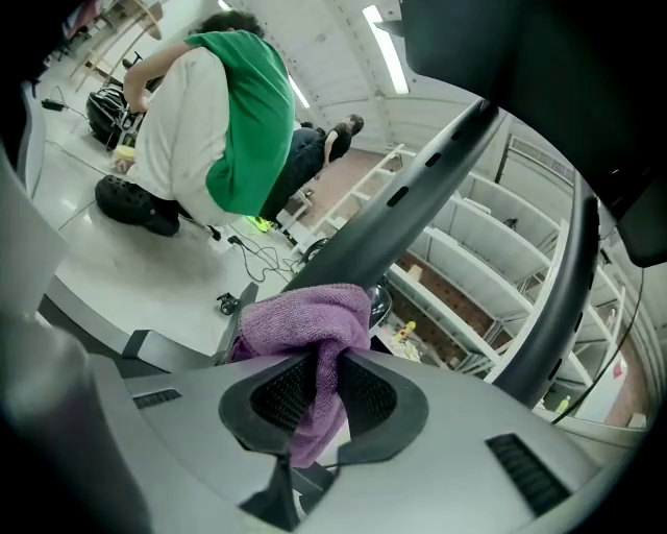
### Find the distance between the point at (256, 237) and the camera.
Options: 1225 millimeters | 2031 millimeters | 3368 millimeters | 739 millimeters
1225 millimeters

### Find the distance between the point at (368, 222) and the camera.
Options: 49 millimeters | 103 millimeters
103 millimeters

### Find the distance between the point at (372, 152) and the camera.
Options: 2720 millimeters | 1579 millimeters
2720 millimeters

### Find the distance between the point at (318, 291) and the camera.
Options: 196 millimeters | 49 millimeters | 389 millimeters | 98 millimeters
98 millimeters

### Find the distance between the point at (460, 178) and the camera.
Options: 101 millimeters | 48 millimeters | 69 millimeters
101 millimeters

### Find the distance between the point at (330, 194) and the camera.
Options: 2719 millimeters | 1285 millimeters | 12177 millimeters | 5754 millimeters
2719 millimeters

